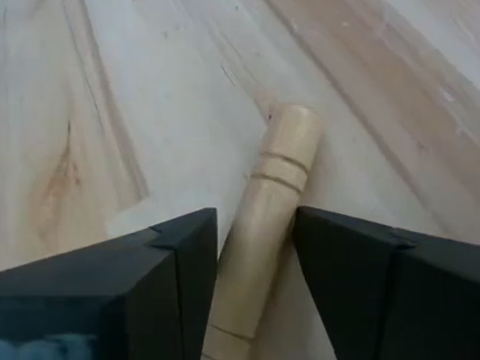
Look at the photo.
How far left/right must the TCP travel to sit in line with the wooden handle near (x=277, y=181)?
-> 0.1 inches right
